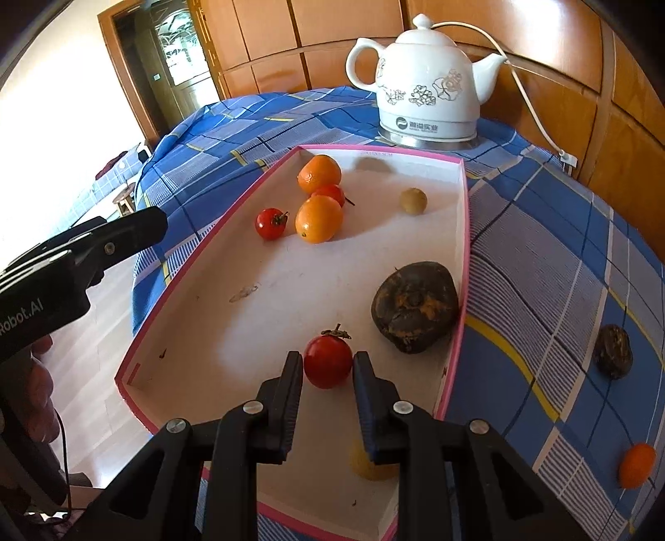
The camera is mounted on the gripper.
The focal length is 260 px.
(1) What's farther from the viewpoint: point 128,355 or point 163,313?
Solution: point 163,313
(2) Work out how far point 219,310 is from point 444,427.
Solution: 16.5 cm
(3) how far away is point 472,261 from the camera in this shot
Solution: 16.4 cm
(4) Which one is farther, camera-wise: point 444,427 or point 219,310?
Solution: point 219,310
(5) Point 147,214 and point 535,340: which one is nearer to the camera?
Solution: point 147,214
